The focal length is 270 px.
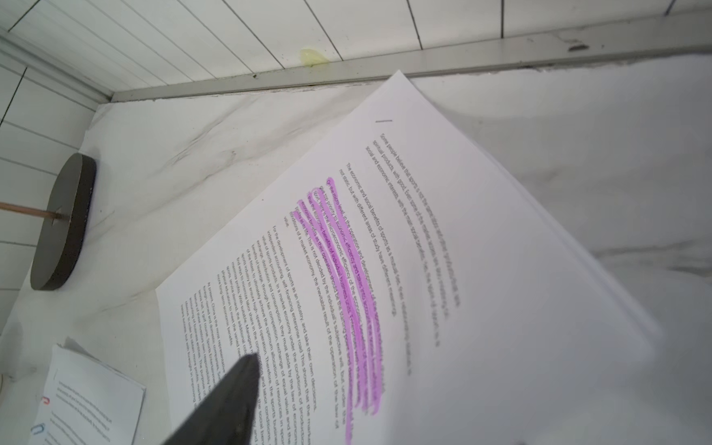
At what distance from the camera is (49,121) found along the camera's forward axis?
1.633 ft

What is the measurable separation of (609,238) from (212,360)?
10.54 inches

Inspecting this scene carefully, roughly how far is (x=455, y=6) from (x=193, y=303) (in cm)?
30.3

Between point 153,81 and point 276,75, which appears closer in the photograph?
point 276,75

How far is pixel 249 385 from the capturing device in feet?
0.276

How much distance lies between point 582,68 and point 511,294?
11.9 centimetres

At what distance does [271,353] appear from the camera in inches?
7.68

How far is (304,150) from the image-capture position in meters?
0.228

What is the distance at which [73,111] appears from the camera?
0.521 metres

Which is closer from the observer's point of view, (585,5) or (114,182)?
(585,5)

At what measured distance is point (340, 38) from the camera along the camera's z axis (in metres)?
0.231

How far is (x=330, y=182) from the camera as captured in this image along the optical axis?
0.207 metres

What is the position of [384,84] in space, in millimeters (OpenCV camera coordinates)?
(21, -98, 206)

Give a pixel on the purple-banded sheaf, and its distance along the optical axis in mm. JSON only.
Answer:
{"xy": [345, 267], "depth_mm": 184}

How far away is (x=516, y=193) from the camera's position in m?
0.149

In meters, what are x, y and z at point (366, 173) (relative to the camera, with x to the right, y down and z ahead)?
(0.007, -0.033, 0.195)

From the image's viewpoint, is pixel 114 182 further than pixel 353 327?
Yes

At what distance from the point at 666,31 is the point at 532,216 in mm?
109
